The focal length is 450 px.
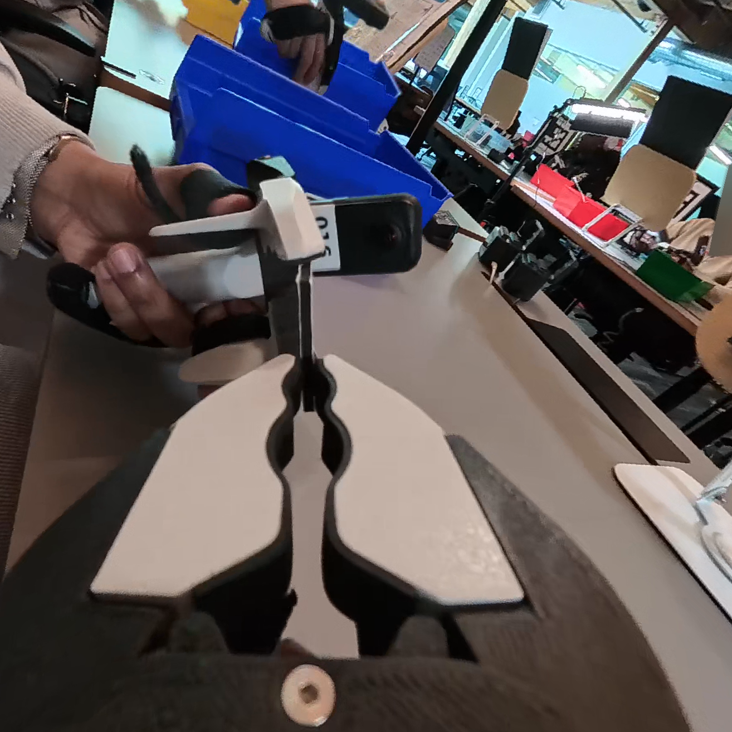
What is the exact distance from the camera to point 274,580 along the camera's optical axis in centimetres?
7.4

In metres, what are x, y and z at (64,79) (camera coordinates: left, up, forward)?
(0.494, 0.464, 0.693)

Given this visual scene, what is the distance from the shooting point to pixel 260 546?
7.0cm

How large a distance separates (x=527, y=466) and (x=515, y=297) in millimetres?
424

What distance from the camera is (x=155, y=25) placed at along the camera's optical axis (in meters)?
0.88

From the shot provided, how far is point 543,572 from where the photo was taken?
0.07 m

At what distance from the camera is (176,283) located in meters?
0.21

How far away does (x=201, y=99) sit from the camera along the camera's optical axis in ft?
1.77

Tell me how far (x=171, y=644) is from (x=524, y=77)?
304.1 cm

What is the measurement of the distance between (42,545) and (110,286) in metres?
0.17

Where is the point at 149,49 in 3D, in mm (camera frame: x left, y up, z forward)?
(365, 523, 727)

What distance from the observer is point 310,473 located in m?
0.26

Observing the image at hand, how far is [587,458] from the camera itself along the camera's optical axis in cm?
46.0

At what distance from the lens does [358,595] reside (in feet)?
0.24

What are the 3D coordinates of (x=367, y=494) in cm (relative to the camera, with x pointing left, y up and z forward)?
(0.0, -2.4, 8.2)
